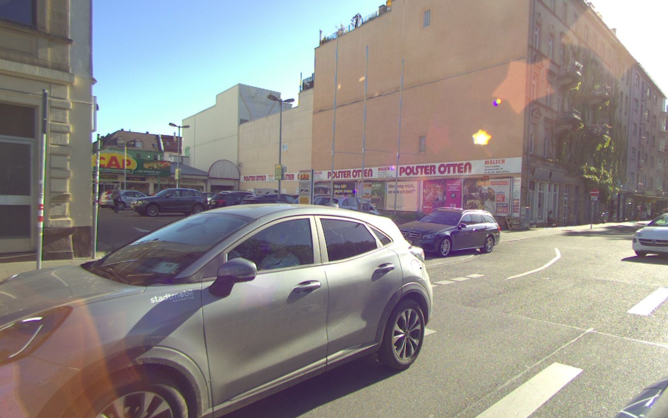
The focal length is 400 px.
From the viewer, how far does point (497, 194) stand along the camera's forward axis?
1127 inches

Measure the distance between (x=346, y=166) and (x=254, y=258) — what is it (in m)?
38.1

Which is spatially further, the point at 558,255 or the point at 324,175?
the point at 324,175

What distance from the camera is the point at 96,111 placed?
9.42m

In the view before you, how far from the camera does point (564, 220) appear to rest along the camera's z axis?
32.8m

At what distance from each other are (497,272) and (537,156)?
21981 mm

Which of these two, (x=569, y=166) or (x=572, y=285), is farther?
(x=569, y=166)

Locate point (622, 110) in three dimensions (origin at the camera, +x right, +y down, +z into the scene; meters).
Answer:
(30.73, -10.09, 44.70)

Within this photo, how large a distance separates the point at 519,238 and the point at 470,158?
12.3m

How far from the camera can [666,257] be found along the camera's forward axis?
42.5 ft

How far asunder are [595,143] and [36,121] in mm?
42763

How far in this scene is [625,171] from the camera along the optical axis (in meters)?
46.1

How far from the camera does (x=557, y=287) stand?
7965mm

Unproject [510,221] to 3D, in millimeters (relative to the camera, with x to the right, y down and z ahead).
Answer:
(11192, 791, 26162)

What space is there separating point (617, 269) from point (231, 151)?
60236mm

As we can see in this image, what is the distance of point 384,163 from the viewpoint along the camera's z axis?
37.3m

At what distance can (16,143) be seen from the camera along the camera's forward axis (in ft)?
27.6

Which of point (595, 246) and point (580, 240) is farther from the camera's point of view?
point (580, 240)

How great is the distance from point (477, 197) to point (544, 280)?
22.1 meters

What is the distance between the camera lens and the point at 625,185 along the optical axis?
154 ft

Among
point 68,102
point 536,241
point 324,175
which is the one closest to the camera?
point 68,102

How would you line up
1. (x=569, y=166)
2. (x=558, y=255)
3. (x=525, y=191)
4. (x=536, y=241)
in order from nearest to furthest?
(x=558, y=255), (x=536, y=241), (x=525, y=191), (x=569, y=166)

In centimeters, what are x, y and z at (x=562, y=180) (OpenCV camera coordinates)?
(1795, -218, 3268)
